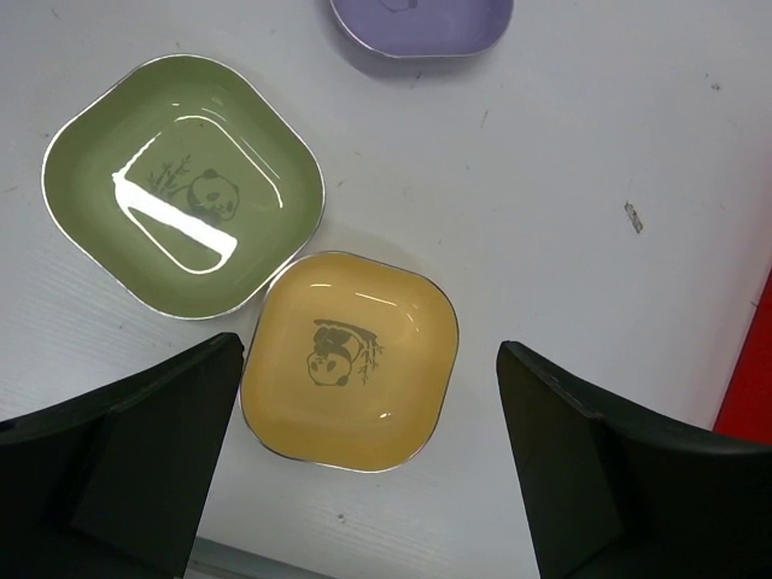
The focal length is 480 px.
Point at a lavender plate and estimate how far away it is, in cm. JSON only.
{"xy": [398, 29], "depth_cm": 35.8}
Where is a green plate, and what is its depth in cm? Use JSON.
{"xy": [181, 181], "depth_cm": 31.4}
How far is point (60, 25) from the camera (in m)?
0.291
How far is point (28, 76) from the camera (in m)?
0.287
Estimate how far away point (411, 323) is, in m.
0.365
